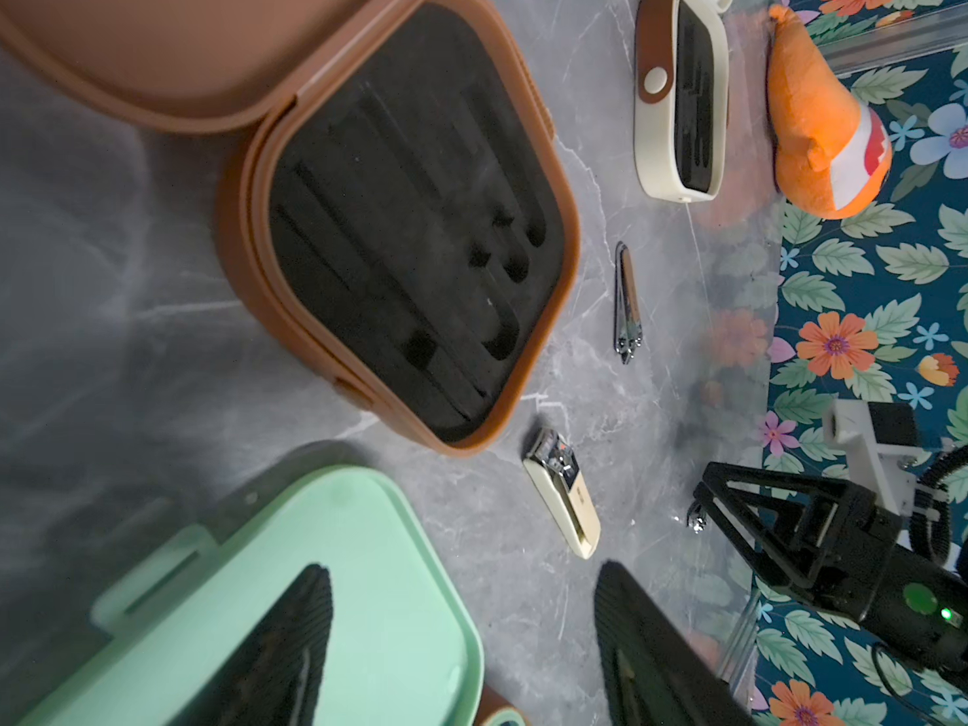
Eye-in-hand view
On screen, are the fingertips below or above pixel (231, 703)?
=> Above
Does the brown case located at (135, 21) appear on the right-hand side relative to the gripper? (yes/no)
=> No
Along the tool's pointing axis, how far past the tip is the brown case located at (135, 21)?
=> Approx. 1.0in
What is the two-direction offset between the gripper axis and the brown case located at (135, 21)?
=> Left 2.2in / up 3.9in
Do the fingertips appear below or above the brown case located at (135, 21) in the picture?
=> Below
